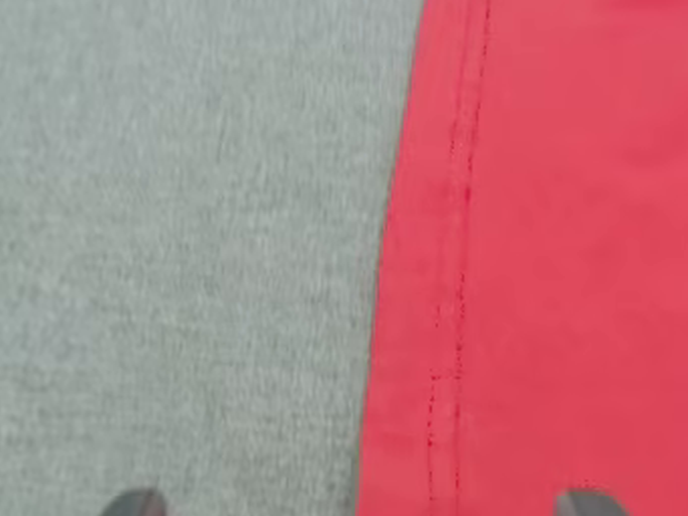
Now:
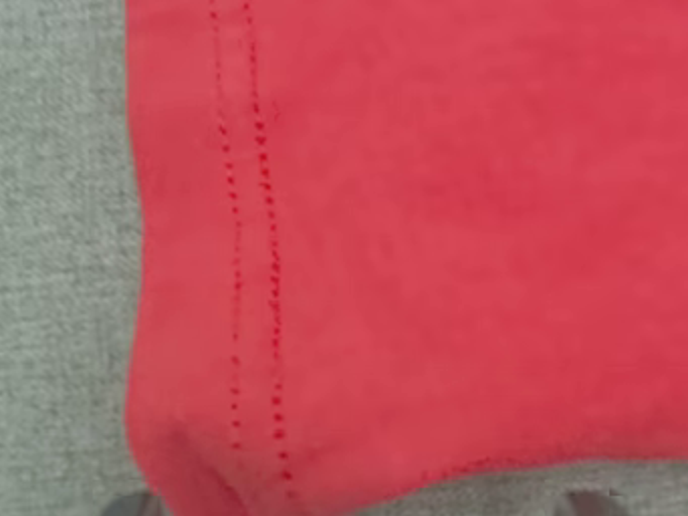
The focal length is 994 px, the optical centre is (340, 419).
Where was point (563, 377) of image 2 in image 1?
out of view
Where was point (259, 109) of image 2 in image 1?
out of view
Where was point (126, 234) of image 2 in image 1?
out of view
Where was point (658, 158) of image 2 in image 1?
out of view
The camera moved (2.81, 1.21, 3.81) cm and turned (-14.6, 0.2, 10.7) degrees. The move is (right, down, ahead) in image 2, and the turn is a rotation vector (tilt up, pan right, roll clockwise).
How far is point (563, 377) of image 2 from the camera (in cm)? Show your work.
Same point in image 1: out of view, so can't triangulate
Estimated depth ≈ 11.7 cm
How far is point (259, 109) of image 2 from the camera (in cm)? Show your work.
Same point in image 1: out of view, so can't triangulate
Estimated depth ≈ 13.0 cm
